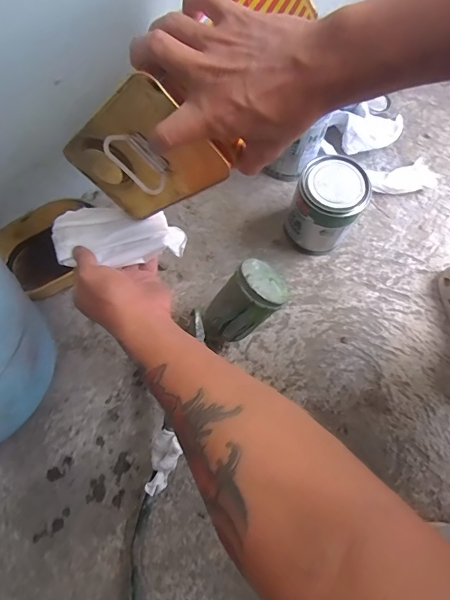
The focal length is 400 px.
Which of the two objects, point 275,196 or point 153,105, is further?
point 275,196

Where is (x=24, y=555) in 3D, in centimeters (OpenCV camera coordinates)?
(-26.9, 34.3, 53.7)

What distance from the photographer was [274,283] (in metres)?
0.54

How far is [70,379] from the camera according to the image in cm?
61.0

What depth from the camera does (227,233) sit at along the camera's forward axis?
0.70m

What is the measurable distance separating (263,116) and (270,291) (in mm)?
274

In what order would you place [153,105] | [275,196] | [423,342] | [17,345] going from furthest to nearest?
[275,196] > [423,342] > [17,345] > [153,105]

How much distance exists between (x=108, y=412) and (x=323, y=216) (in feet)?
1.40

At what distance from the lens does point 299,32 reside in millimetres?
267

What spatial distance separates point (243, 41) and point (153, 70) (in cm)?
6.8

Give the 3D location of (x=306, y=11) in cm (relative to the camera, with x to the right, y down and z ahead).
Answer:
(8.7, -30.7, 42.7)

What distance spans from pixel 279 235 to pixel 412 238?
239mm

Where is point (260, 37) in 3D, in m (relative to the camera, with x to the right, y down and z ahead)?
(0.024, -0.177, 0.271)

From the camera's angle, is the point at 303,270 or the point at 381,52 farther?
the point at 303,270

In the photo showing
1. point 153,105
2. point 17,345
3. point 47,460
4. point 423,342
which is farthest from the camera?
point 423,342

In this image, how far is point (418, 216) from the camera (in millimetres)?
727

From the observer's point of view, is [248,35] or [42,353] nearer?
[248,35]

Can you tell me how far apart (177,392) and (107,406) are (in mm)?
348

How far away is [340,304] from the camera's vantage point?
0.67m

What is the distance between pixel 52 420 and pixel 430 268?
0.66 meters

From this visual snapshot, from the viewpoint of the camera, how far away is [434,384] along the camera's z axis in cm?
62.7

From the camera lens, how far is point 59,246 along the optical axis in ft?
1.36

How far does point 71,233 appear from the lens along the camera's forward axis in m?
0.42
